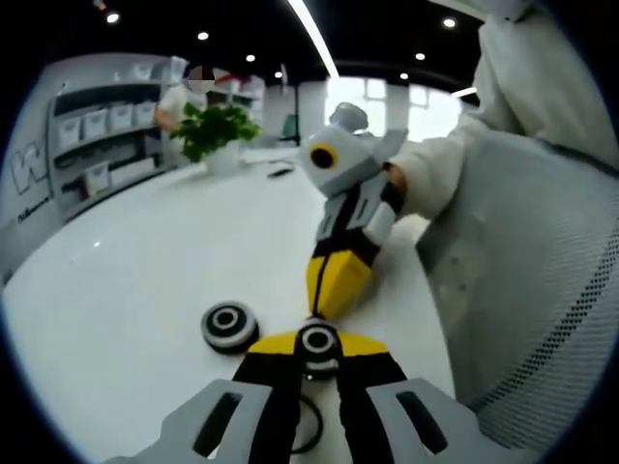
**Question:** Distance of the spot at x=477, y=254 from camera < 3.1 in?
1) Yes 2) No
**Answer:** 2

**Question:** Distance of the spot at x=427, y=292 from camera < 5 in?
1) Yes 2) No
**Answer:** 2

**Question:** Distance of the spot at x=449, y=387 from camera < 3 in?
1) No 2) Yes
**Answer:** 1

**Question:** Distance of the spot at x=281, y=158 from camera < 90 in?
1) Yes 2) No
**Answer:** 1

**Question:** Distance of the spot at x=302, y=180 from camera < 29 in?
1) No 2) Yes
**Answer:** 2

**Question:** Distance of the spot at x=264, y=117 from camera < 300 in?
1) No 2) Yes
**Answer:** 2

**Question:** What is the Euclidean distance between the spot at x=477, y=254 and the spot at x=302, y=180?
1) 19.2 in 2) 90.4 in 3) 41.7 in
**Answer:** 1

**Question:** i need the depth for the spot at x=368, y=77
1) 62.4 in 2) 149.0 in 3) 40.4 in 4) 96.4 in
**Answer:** 2

